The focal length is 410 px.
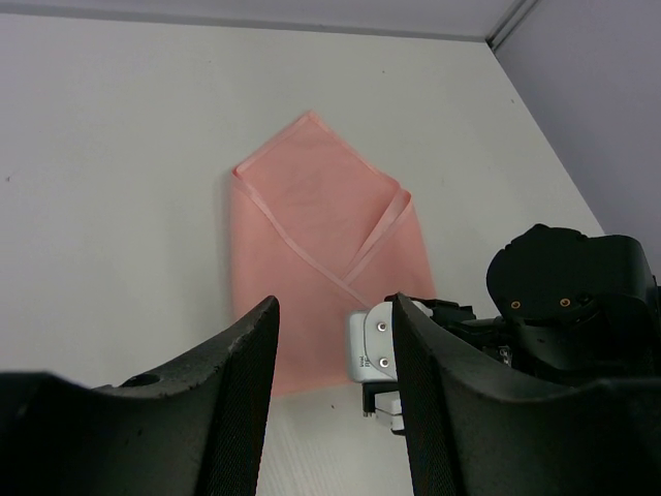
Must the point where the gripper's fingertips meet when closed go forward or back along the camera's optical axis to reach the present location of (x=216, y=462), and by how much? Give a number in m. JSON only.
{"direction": "back", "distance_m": 0.077}

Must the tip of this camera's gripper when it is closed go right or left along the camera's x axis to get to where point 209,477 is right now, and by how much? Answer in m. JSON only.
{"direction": "left", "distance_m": 0.021}

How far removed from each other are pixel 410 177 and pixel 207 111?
27.1 cm

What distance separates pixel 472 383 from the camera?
72 mm

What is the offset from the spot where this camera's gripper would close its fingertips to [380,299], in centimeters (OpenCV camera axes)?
(5.1, 3.5, 29.9)

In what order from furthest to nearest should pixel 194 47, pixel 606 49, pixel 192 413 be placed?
1. pixel 606 49
2. pixel 194 47
3. pixel 192 413

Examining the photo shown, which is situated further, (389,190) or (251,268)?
(389,190)

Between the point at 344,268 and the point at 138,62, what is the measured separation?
332 millimetres

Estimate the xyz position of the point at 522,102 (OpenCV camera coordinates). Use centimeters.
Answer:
(34.5, -27.3, 74.7)

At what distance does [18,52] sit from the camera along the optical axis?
41.0cm

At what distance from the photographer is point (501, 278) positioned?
0.22 meters

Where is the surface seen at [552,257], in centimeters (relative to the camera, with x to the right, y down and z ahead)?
(11.4, 0.4, 21.2)

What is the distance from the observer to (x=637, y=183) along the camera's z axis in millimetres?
667

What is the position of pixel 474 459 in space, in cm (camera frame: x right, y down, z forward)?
(2.1, 3.2, 6.2)

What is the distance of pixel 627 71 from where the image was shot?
64.5cm

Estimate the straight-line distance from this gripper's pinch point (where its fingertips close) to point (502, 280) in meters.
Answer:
0.12

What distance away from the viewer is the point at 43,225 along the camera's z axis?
0.35 metres

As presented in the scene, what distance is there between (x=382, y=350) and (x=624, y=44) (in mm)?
712

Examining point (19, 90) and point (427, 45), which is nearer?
point (19, 90)

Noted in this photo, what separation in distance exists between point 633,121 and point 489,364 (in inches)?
29.99

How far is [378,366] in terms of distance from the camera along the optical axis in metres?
0.22

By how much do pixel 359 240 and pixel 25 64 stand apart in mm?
391

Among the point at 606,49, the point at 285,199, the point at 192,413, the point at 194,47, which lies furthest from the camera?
the point at 606,49

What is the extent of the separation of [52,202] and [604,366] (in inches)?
17.18

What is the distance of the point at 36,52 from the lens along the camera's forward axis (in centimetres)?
41.7

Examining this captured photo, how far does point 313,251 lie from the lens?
1.449 feet

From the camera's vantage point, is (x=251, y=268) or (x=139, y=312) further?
(x=251, y=268)
